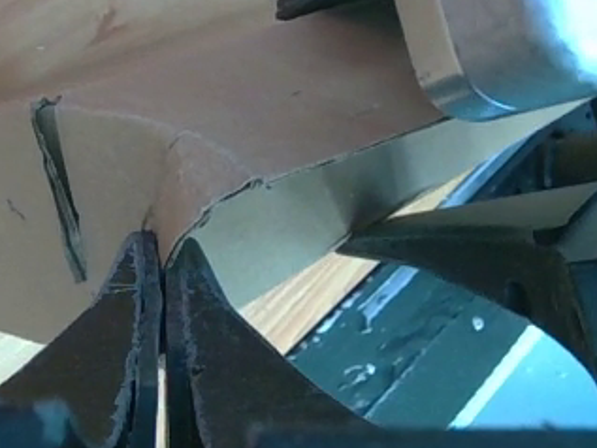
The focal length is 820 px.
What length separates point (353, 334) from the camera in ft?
1.611

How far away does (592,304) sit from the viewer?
12.9 cm

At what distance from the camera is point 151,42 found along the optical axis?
1.293ft

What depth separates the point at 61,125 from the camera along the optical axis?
16.8cm

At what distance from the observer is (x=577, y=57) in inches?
2.76

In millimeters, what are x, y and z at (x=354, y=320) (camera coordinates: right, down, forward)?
(30, 55, 491)

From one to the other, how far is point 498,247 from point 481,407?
1.380 ft

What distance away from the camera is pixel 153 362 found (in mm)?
94

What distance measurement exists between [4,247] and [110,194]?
0.204 feet

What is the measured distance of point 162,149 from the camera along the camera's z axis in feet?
0.446

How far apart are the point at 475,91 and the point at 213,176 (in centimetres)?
5.0

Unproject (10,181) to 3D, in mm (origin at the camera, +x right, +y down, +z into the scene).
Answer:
(-70, -10, 189)

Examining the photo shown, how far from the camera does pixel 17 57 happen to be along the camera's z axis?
349 millimetres

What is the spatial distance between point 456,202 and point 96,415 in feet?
1.609

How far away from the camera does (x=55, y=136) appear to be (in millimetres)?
170

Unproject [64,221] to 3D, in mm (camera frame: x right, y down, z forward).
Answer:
(-52, -1, 176)
